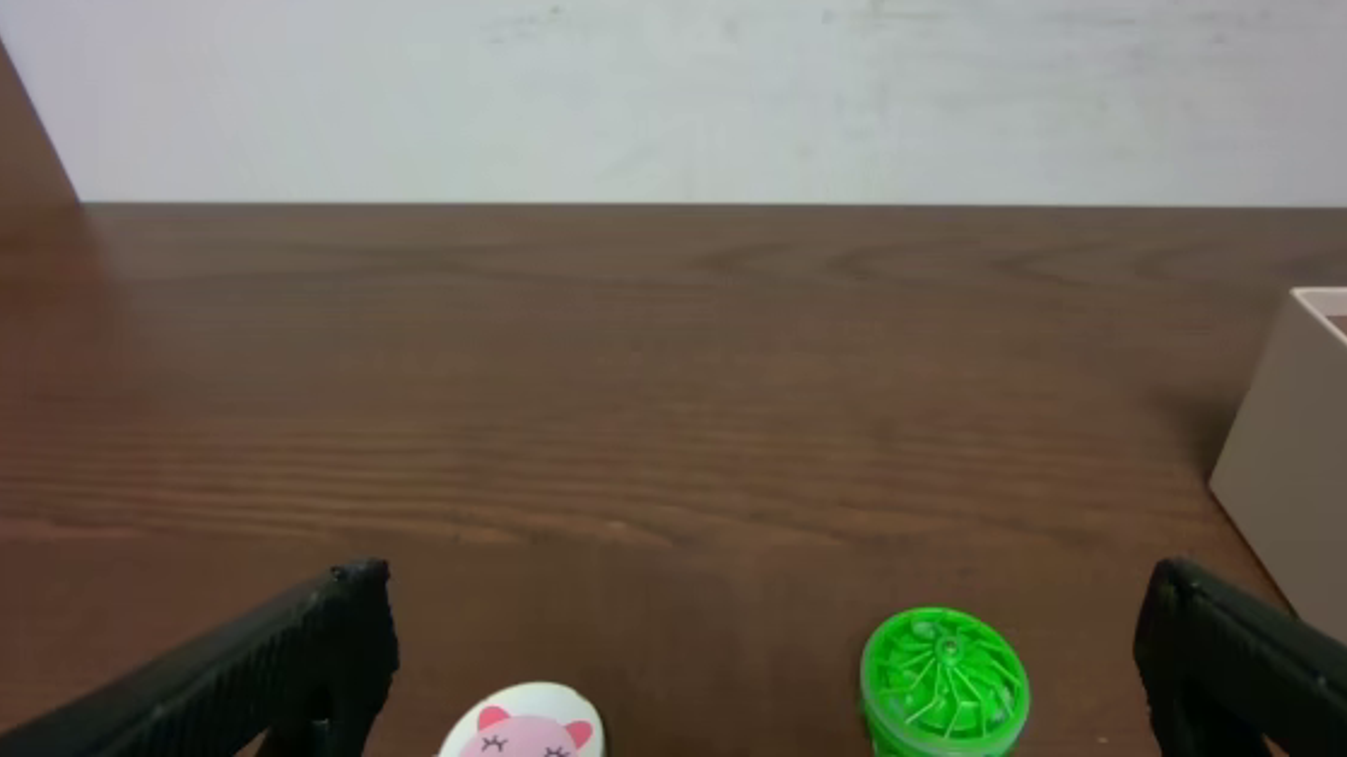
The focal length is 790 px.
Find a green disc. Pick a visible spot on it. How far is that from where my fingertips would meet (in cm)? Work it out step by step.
Where the fingertips would meet: pixel (747, 602), depth ≈ 9.5 cm
Green disc: pixel (945, 681), depth ≈ 23.9 cm
Ahead = object depth − fingertip depth = 23.9 − 9.5 = 14.4 cm
Right of the fingertips ≈ 5.9 cm
Down from the fingertips ≈ 7.5 cm
Distance = √(ahead² + right² + down²) = √(14.4² + 5.9² + 7.5²) = 17.3 cm
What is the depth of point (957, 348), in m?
0.441
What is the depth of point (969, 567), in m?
0.310
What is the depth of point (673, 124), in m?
0.573
